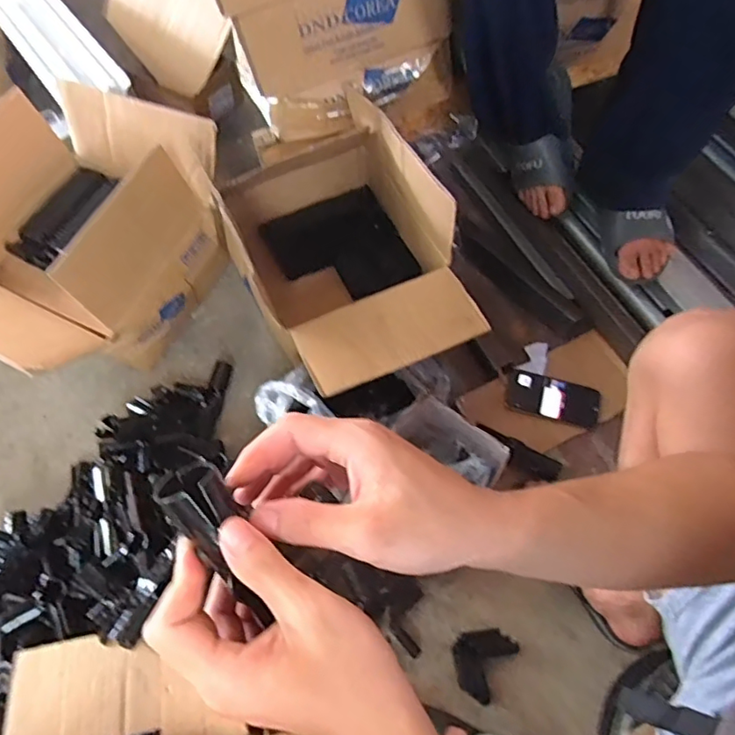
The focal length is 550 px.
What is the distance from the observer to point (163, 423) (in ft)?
2.79

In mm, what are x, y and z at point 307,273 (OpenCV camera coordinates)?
(-111, -174, 1018)

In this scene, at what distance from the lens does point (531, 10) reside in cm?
69.8

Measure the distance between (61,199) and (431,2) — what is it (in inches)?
28.09

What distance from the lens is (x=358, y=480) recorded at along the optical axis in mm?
296

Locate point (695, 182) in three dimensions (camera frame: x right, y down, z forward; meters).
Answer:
(0.582, -0.327, 0.978)

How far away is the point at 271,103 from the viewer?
92.1cm

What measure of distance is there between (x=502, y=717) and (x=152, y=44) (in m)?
1.38

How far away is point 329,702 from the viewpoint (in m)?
0.26

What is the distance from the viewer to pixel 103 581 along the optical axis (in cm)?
63.1

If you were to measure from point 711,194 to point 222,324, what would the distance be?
0.90 meters

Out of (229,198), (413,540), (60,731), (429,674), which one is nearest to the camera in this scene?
(413,540)

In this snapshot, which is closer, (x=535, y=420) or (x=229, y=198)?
(x=535, y=420)

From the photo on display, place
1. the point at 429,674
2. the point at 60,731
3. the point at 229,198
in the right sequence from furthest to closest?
the point at 229,198 > the point at 429,674 > the point at 60,731

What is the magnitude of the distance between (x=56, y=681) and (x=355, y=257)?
75.6 centimetres

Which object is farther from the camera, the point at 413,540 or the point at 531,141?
the point at 531,141

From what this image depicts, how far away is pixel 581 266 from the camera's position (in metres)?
0.96

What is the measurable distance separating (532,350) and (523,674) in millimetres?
476

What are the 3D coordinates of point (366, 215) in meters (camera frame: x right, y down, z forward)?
(-0.002, -0.274, 0.994)

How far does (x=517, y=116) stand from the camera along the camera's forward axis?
864 mm

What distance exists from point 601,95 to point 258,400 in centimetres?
87.8

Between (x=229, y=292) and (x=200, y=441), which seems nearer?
(x=200, y=441)

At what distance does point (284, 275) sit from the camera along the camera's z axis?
1.02 metres
